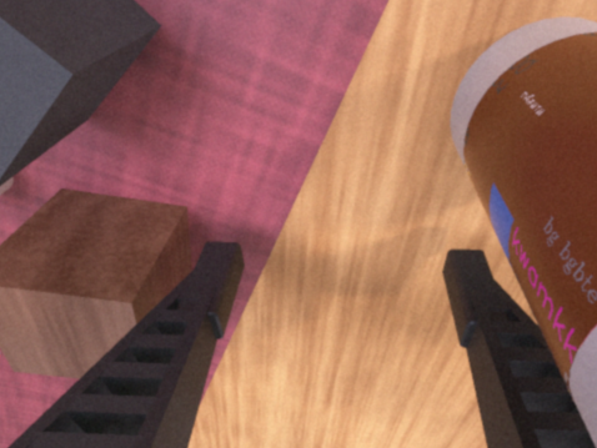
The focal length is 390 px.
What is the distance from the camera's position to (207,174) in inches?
4.54

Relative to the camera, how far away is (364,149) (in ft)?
0.344

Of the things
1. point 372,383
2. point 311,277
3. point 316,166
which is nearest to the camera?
point 316,166

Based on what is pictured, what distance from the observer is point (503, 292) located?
94 millimetres

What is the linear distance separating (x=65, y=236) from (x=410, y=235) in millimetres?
99

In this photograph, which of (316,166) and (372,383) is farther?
(372,383)

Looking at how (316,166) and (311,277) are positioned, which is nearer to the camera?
(316,166)

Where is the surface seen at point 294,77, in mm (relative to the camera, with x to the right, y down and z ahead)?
(-1, -36, 94)

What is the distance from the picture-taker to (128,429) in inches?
3.23

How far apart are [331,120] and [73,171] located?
78 millimetres

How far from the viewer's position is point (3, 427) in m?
0.240

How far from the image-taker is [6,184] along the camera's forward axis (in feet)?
0.400

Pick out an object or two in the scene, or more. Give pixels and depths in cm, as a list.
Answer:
- cube (79, 278): 9.9 cm
- block (21, 38): 6.0 cm

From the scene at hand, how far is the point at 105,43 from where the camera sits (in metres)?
0.073

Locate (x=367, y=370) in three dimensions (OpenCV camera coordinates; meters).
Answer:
(0.032, 0.065, 0.174)

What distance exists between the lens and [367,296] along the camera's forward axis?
143mm

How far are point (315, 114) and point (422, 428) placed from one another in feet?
0.602

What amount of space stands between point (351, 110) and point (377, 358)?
114mm
